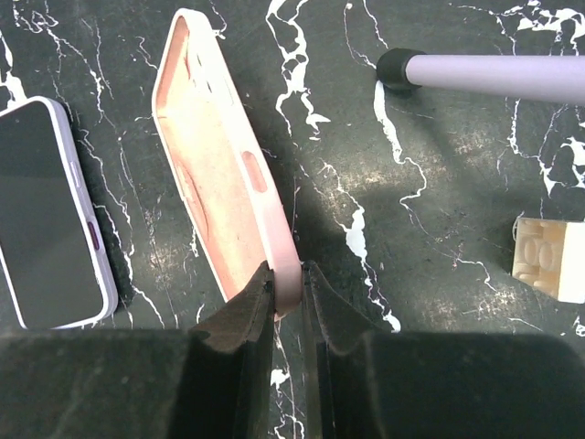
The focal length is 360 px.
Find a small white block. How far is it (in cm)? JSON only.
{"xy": [549, 264], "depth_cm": 15.1}
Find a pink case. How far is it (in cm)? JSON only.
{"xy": [224, 182], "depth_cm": 18.8}
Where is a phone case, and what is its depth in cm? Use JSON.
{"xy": [61, 128], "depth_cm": 22.7}
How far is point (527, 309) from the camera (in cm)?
18.7
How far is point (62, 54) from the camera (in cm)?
23.6
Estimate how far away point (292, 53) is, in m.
0.205
